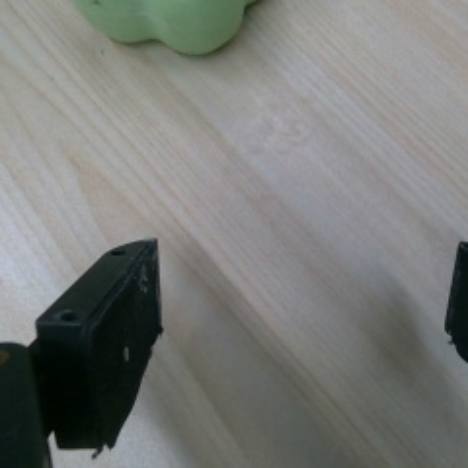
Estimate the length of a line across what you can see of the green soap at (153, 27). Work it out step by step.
True size ≈ 4.2 cm
Endpoints: (96, 27), (238, 27)
Size in the image = 238 - 96 = 142 px
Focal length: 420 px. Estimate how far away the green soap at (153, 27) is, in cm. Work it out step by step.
Depth = focal length · true size / size in the image = 420 · 4.2 / 142 = 12.4 cm
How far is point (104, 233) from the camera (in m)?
0.123
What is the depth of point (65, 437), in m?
0.067
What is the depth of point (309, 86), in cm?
13.3
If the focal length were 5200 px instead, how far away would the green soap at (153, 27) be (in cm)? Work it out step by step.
Depth = focal length · true size / size in the image = 5200 · 4.2 / 142 = 153.8 cm
